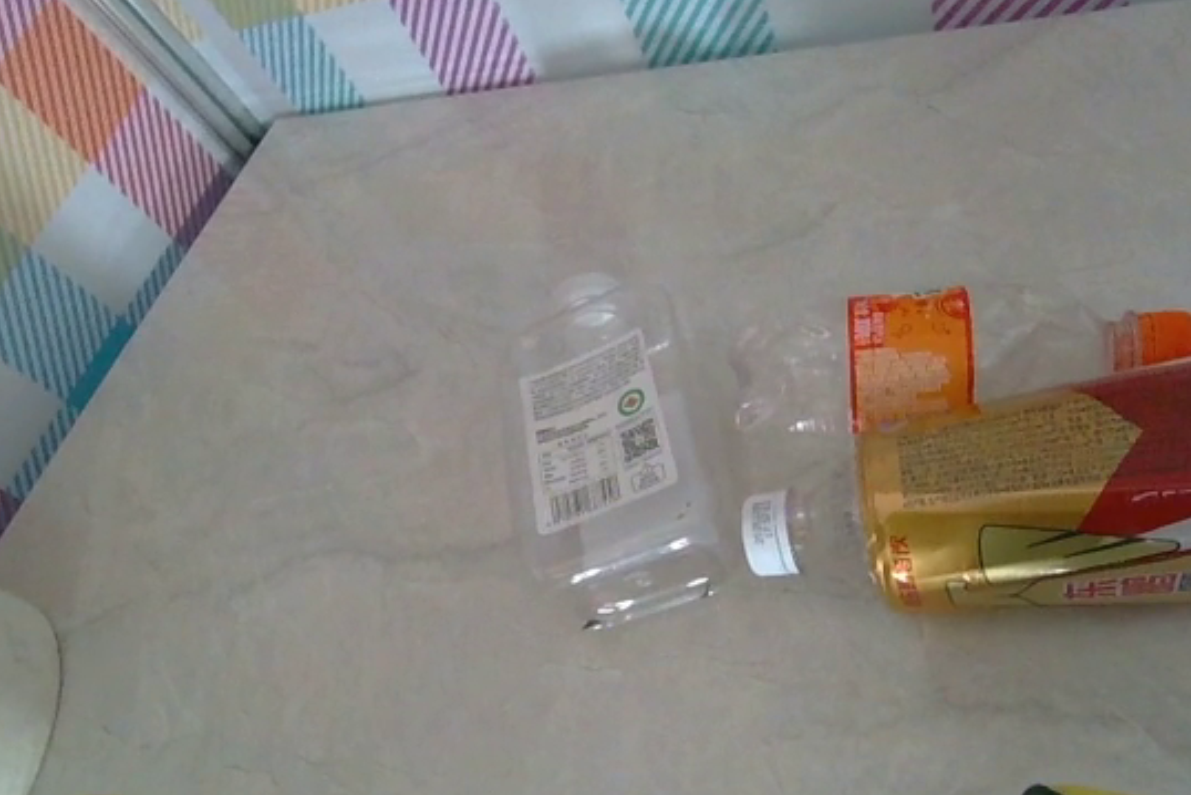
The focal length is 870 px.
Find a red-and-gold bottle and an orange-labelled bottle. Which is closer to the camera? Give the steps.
Red-and-gold bottle: at (1070, 510), depth ~ 24.8 cm
Orange-labelled bottle: at (915, 359), depth ~ 30.5 cm
Compare the depths: 24.8 < 30.5
Answer: red-and-gold bottle
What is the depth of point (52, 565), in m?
0.588
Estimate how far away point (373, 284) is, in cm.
57.2
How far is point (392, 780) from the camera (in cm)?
38.3
